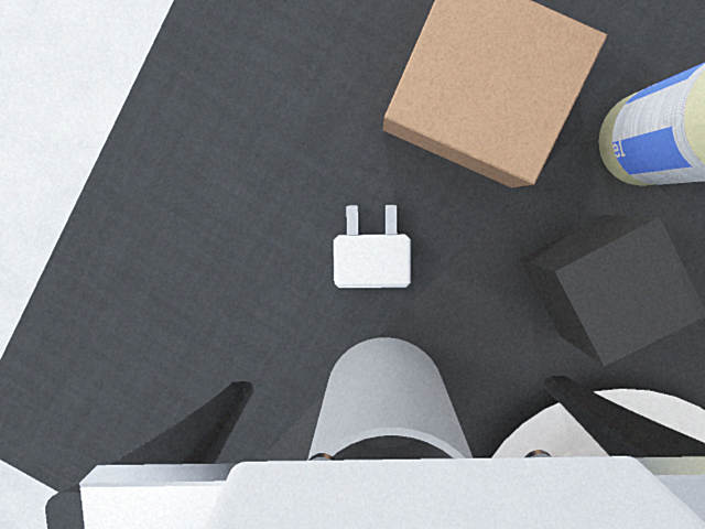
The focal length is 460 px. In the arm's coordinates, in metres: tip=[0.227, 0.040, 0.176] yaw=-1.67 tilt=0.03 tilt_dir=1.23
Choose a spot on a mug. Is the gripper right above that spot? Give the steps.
Mug: at (388, 405)
Going straight down, the gripper lands at: (386, 295)
Offset right in the picture ≈ -0.001 m
Offset up in the picture ≈ -0.026 m
Picture right, in the arm's axes = (cos(yaw), sin(yaw)) = (cos(-1.67), sin(-1.67)) = (-0.099, -0.995)
Picture up, in the arm's axes = (-sin(yaw), cos(yaw)) = (0.995, -0.099)
Move = offset right × picture right + offset up × picture up = -0.001 × (-0.099, -0.995) + (-0.026) × (0.995, -0.099) = (-0.026, 0.004) m
Goal = tip + move = (0.227, 0.040) + (-0.026, 0.004) = (0.201, 0.044) m
Distance to move = √((-0.026)² + 0.004²) = 0.026 m
Lined up (within 0.02 m)? 0.026 ≥ 0.02, so no
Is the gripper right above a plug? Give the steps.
Plug: at (372, 255)
Going straight down, the gripper lands at: (386, 295)
Offset right in the picture ≈ -0.007 m
Offset up in the picture ≈ 0.025 m
Picture right, in the arm's axes = (cos(yaw), sin(yaw)) = (cos(-1.67), sin(-1.67)) = (-0.099, -0.995)
Picture up, in the arm's axes = (-sin(yaw), cos(yaw)) = (0.995, -0.099)
Move = offset right × picture right + offset up × picture up = -0.007 × (-0.099, -0.995) + 0.025 × (0.995, -0.099) = (0.026, 0.004) m
Goal = tip + move = (0.227, 0.040) + (0.026, 0.004) = (0.253, 0.044) m
Distance to move = √(0.026² + 0.004²) = 0.026 m
Lined up (within 0.02 m)? 0.026 ≥ 0.02, so no
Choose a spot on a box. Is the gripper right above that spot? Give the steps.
Box: at (492, 85)
Going straight down, the gripper lands at: (386, 295)
Offset right in the picture ≈ 0.052 m
Offset up in the picture ≈ 0.109 m
Picture right, in the arm's axes = (cos(yaw), sin(yaw)) = (cos(-1.67), sin(-1.67)) = (-0.099, -0.995)
Picture up, in the arm's axes = (-sin(yaw), cos(yaw)) = (0.995, -0.099)
Move = offset right × picture right + offset up × picture up = 0.052 × (-0.099, -0.995) + 0.109 × (0.995, -0.099) = (0.103, -0.063) m
Goal = tip + move = (0.227, 0.040) + (0.103, -0.063) = (0.330, -0.023) m
Distance to move = √(0.103² + (-0.063)²) = 0.121 m
Lined up (within 0.02 m)? 0.121 ≥ 0.02, so no
